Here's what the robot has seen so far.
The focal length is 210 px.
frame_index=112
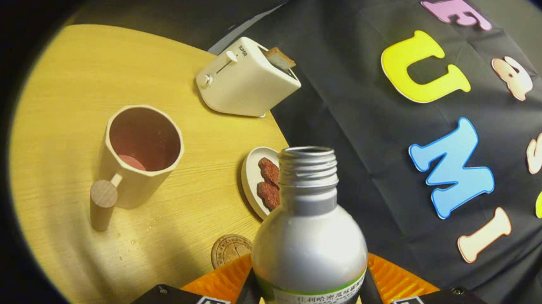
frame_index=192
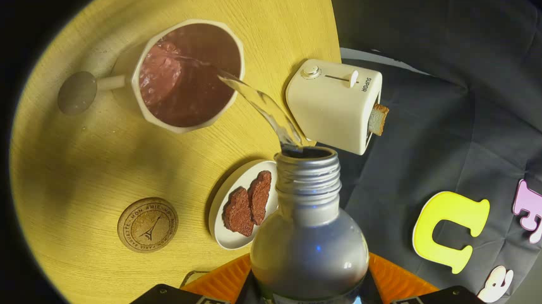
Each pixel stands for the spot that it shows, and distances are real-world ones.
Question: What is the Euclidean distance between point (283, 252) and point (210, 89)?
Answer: 14.9 centimetres

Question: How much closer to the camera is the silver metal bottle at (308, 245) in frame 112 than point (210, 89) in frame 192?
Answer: 8.1 centimetres

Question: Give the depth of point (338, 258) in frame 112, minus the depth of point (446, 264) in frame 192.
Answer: -30.8 centimetres

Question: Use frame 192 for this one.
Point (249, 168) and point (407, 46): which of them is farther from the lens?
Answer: Point (407, 46)

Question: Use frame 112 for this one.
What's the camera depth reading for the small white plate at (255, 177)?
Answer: 40.2 centimetres

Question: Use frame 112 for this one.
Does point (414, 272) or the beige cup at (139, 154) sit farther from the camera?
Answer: Point (414, 272)

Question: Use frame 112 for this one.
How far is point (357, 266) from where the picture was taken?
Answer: 8.0 centimetres

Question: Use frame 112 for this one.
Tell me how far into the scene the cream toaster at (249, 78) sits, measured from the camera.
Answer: 40.4 centimetres

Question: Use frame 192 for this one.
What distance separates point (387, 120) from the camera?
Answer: 67.2 centimetres

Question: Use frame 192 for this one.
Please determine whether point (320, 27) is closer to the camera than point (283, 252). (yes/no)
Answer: No

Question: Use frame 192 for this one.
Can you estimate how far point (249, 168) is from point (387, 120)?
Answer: 58.5 centimetres

